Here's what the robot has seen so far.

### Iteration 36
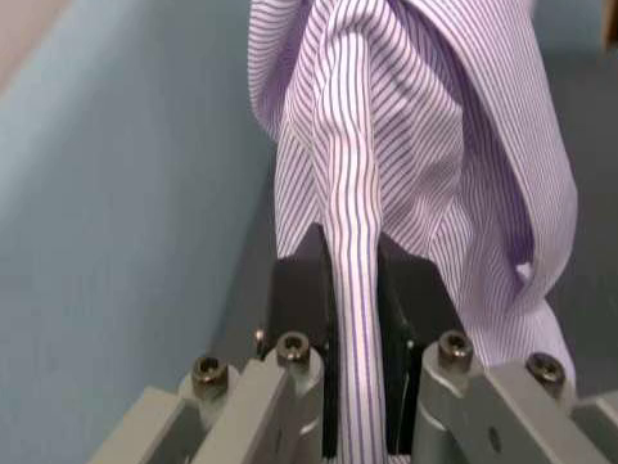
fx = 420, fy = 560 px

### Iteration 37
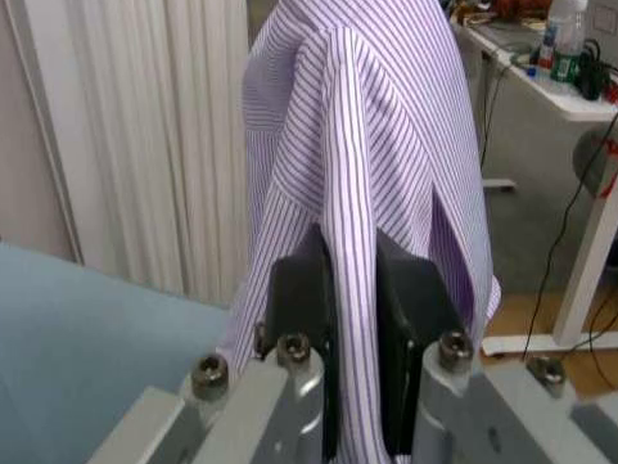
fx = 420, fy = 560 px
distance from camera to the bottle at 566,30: 1250 millimeters.
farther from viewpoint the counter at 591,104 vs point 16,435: The counter at 591,104.
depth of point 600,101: 1184 millimeters.
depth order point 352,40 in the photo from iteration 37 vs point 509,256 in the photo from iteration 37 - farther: Point 509,256 in the photo from iteration 37.
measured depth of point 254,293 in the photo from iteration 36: 703 millimeters.
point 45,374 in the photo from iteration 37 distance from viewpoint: 612 millimeters.
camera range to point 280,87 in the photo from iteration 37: 175 millimeters.
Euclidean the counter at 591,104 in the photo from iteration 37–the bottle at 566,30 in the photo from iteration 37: 204 millimeters.
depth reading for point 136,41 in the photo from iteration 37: 973 millimeters.
